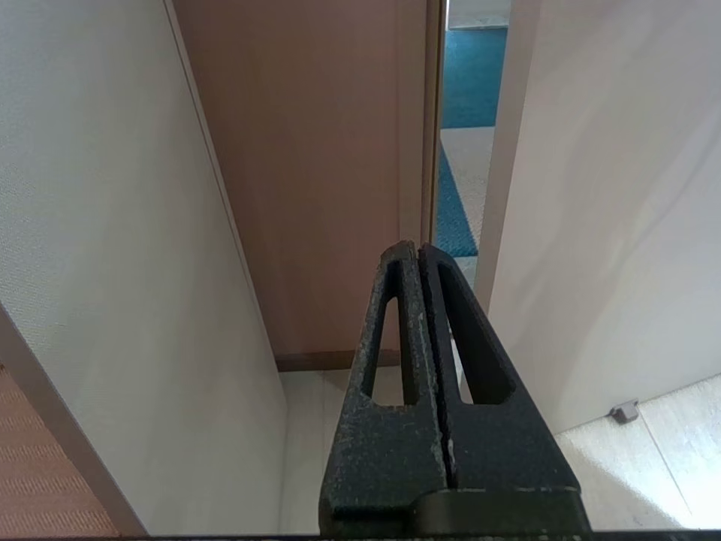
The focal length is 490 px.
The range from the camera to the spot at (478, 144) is 158 cm.
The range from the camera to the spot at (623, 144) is 46 cm.
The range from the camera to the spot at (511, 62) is 45 cm.
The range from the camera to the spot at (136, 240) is 40 cm.
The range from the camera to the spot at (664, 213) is 53 cm.
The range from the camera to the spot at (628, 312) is 65 cm.
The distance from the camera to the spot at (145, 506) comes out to 37 cm.
